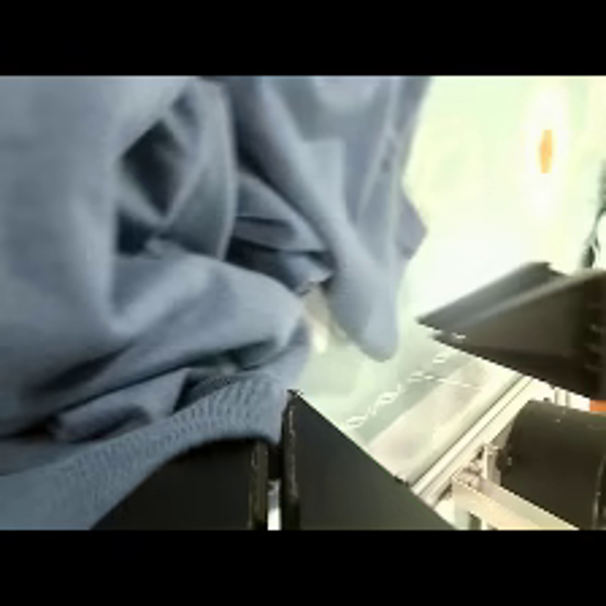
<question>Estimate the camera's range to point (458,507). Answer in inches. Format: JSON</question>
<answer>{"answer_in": 19}</answer>
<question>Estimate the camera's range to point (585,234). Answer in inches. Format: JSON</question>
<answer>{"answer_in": 26}</answer>
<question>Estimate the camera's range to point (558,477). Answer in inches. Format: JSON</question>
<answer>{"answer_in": 19}</answer>
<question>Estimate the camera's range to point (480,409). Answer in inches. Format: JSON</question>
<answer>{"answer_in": 20}</answer>
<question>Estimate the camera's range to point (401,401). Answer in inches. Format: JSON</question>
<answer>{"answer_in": 16}</answer>
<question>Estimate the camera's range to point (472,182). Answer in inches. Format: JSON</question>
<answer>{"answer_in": 18}</answer>
